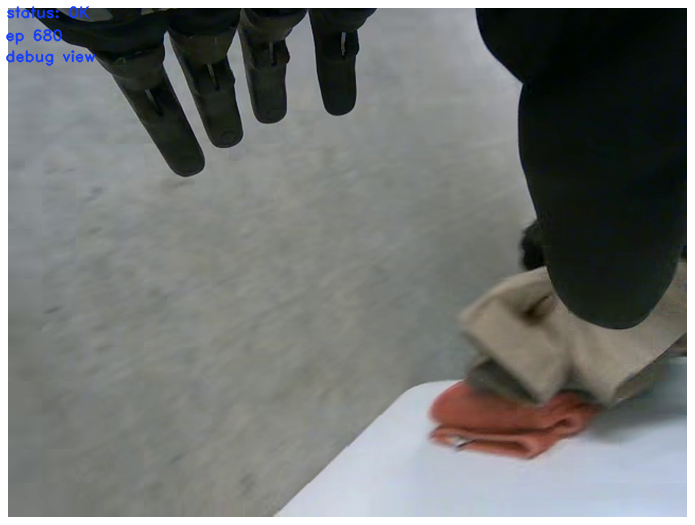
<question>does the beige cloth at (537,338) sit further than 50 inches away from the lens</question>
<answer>Nope</answer>
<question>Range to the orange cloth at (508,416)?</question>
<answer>21.5 inches</answer>
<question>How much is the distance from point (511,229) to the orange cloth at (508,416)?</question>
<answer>45.1 inches</answer>
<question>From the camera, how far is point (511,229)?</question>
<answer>61.6 inches</answer>
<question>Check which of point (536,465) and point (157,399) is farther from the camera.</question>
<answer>Point (157,399)</answer>
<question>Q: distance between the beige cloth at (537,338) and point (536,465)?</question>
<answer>6.1 inches</answer>
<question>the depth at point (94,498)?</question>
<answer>20.4 inches</answer>
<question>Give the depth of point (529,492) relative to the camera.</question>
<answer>18.5 inches</answer>
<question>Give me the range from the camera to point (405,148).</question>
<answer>48.0 inches</answer>
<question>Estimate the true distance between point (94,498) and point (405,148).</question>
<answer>41.9 inches</answer>
